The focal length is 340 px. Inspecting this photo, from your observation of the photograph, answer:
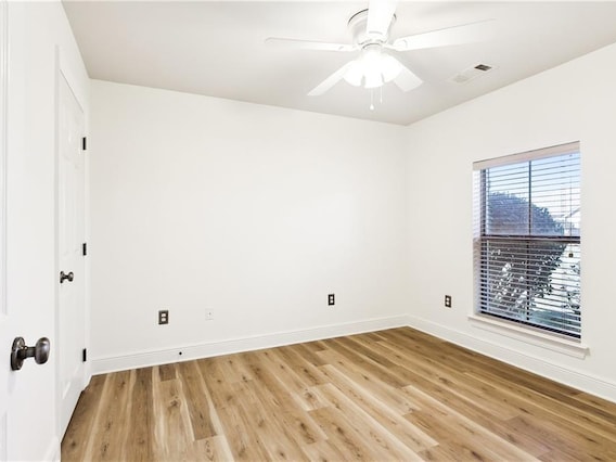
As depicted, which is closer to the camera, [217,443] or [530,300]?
[217,443]

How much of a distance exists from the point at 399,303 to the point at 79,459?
340cm

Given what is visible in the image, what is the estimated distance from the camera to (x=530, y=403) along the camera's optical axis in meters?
2.37

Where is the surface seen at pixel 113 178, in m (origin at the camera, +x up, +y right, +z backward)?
(0.45, -1.67, -2.88)

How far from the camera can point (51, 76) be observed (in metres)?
1.68

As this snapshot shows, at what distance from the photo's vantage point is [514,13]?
2038 mm

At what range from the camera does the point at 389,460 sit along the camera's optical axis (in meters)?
1.79

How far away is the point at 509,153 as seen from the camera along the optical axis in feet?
10.1

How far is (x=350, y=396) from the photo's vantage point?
2.45 metres

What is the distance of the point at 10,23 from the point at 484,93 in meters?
3.50

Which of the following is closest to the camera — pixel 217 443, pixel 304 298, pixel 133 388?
pixel 217 443

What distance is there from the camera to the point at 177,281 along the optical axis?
3.10 m

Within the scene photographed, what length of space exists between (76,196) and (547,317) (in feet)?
12.3

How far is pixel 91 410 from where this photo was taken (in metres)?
2.22

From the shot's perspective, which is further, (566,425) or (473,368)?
(473,368)

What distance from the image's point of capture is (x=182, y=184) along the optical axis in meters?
3.13

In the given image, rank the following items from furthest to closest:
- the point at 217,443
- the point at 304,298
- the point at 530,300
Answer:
the point at 304,298 > the point at 530,300 > the point at 217,443

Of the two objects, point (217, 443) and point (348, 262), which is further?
point (348, 262)

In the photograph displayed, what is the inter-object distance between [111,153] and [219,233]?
1.15 metres

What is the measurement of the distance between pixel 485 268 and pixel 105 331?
3.54 meters

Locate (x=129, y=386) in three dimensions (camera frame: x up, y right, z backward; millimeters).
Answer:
(-1188, -1364, -2571)

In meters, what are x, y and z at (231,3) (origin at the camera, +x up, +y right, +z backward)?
(1.28, -0.43, -1.92)

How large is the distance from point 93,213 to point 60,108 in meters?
1.19
